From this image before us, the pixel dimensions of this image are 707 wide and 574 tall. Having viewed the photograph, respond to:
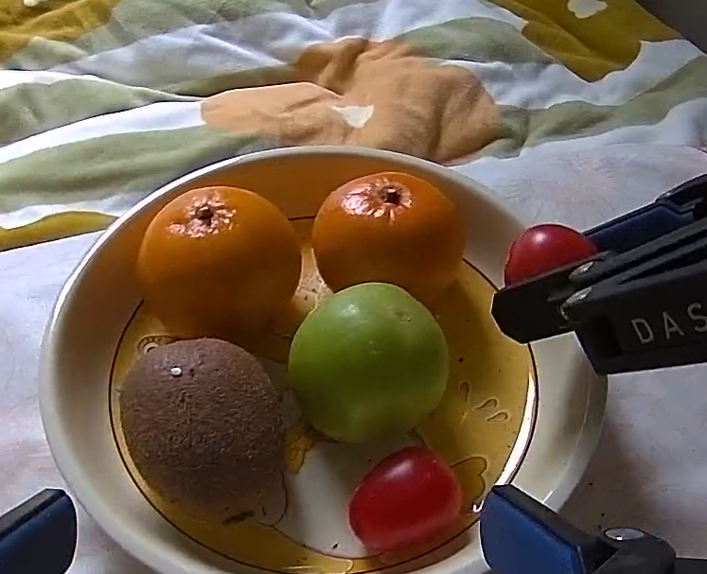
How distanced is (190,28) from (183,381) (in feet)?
2.047

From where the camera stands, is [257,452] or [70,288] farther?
[70,288]

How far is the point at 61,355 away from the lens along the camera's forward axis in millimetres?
235

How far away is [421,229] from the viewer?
25.9cm

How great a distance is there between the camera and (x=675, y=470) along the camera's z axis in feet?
0.808

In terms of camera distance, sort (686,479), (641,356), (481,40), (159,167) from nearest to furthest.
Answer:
(641,356) → (686,479) → (159,167) → (481,40)

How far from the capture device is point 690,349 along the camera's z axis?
0.128 meters

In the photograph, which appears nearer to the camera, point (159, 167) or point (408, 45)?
point (159, 167)

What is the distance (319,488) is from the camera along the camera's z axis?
23.4 centimetres

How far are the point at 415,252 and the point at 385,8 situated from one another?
597mm

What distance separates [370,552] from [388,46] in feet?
2.062

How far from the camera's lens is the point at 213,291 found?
24.4 centimetres

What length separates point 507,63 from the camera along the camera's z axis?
723 mm

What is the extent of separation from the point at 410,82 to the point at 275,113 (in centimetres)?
14.0

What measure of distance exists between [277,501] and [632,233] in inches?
5.73

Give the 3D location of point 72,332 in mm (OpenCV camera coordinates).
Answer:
(-103, 16, 245)

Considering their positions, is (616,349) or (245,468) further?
(245,468)

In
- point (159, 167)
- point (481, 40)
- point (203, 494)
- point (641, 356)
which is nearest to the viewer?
point (641, 356)

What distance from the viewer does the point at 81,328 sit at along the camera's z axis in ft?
0.828

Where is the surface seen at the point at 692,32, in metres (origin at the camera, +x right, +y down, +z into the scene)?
(0.558, -0.418, 1.005)

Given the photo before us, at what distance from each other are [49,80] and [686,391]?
69.2 cm

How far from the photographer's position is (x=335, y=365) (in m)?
0.220

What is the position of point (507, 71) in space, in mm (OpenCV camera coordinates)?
(166, -229, 715)
